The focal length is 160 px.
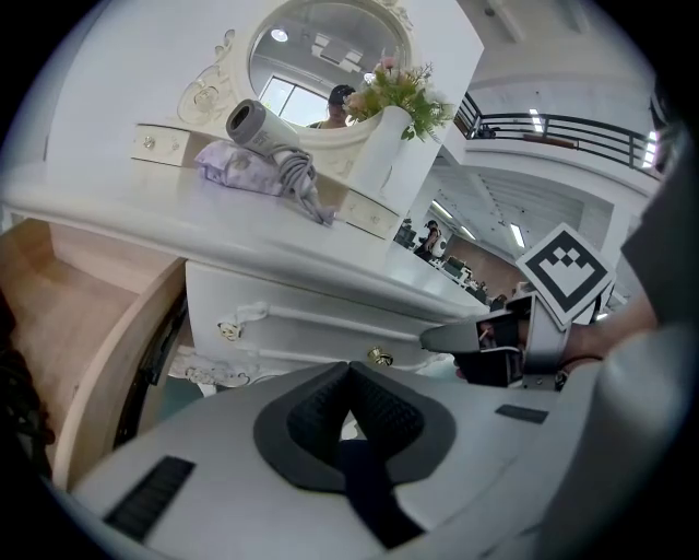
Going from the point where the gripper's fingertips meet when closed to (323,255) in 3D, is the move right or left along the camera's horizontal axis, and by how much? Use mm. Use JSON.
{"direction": "left", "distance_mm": 26}

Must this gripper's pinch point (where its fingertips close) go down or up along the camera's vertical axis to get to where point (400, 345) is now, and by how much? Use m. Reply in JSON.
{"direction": "down", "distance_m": 0.036}

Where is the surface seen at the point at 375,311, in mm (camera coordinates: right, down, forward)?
(28, 36, 164)

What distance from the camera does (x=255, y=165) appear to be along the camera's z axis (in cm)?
20.6

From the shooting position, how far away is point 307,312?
0.492 feet

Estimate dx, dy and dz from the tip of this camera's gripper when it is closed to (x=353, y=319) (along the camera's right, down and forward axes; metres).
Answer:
(-0.002, -0.008, 0.057)

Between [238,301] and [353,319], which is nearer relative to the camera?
[238,301]

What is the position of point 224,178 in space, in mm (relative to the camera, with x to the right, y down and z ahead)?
(-176, -139, 183)

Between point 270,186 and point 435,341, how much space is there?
351 mm

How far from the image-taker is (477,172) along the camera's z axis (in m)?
2.101

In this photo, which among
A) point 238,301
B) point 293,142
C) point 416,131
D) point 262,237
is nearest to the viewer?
point 262,237

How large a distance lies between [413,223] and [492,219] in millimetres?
2331

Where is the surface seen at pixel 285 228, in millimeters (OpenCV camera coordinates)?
(-57, -44, 143)

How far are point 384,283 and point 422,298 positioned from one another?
0.165 feet

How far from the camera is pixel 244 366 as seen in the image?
0.170 metres

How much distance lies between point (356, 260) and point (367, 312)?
55mm

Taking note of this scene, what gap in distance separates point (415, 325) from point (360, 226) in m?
0.290

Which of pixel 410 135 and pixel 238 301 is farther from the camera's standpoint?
pixel 410 135

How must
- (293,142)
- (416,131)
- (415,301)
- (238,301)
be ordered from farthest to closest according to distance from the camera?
1. (416,131)
2. (293,142)
3. (415,301)
4. (238,301)

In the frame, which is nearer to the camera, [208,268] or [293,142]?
[208,268]

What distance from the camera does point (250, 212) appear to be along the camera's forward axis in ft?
0.468

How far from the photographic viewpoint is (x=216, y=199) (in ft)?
0.448

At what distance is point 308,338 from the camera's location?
169 millimetres

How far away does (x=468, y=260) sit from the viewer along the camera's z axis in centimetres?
487.0

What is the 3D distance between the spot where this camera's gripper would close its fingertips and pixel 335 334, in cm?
6.6

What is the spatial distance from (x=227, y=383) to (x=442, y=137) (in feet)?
3.088

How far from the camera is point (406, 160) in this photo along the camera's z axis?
49.4 cm
